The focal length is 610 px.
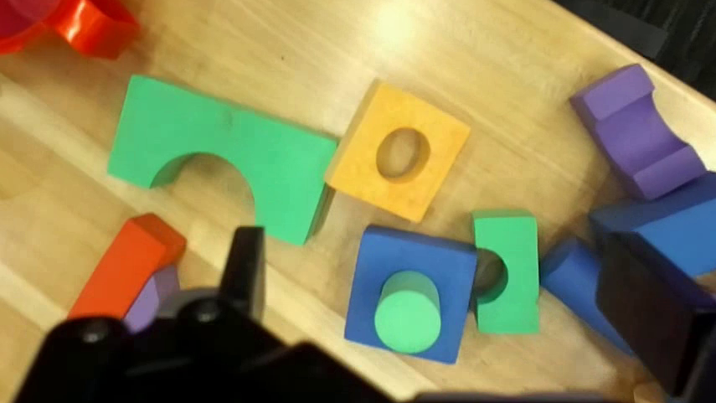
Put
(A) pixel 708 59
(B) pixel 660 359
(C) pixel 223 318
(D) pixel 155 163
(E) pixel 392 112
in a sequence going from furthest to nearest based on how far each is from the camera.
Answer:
(A) pixel 708 59
(D) pixel 155 163
(E) pixel 392 112
(B) pixel 660 359
(C) pixel 223 318

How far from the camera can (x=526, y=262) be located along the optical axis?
39.8 cm

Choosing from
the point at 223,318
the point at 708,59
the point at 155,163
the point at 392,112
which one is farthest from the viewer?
the point at 708,59

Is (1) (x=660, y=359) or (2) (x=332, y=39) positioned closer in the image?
(1) (x=660, y=359)

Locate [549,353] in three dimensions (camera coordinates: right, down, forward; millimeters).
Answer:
(132, 105, 438)

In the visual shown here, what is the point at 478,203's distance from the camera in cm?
43.7

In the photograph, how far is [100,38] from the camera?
389 millimetres

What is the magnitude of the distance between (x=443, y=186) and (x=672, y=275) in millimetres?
303

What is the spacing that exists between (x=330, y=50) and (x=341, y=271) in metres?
0.160

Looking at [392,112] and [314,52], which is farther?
[314,52]

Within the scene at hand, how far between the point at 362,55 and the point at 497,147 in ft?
0.378

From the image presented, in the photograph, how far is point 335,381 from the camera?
0.089 m

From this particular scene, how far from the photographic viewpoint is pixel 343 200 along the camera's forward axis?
0.447 metres

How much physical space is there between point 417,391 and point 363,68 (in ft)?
0.776

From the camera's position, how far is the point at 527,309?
15.85 inches

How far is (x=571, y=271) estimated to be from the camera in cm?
39.3

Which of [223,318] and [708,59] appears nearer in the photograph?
[223,318]

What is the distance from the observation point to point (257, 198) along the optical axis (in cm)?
41.6

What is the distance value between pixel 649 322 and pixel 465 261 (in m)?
0.265

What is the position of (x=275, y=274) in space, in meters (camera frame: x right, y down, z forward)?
(-0.062, 0.054, 0.456)

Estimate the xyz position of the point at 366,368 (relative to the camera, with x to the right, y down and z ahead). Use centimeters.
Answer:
(0.6, 12.2, 45.6)

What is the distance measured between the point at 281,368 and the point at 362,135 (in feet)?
1.012

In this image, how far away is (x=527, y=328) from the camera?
15.92 inches
